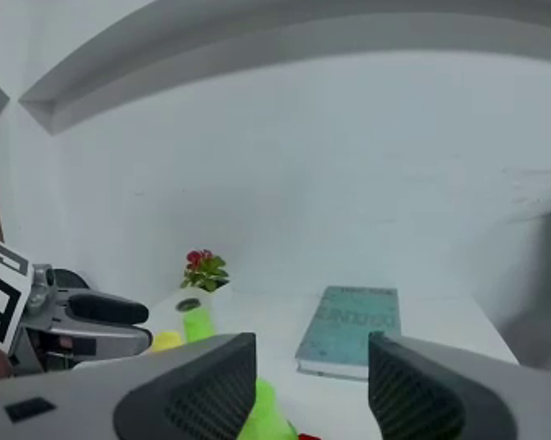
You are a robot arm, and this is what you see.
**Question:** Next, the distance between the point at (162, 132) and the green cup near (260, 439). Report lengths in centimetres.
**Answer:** 71.6 cm

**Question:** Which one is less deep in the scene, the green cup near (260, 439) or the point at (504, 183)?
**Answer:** the green cup near (260, 439)

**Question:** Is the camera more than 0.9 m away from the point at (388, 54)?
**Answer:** no

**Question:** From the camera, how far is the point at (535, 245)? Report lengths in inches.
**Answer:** 15.4 in

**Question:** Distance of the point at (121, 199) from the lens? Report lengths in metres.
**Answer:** 0.768 m

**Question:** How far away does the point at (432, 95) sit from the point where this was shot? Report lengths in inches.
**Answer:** 16.4 in

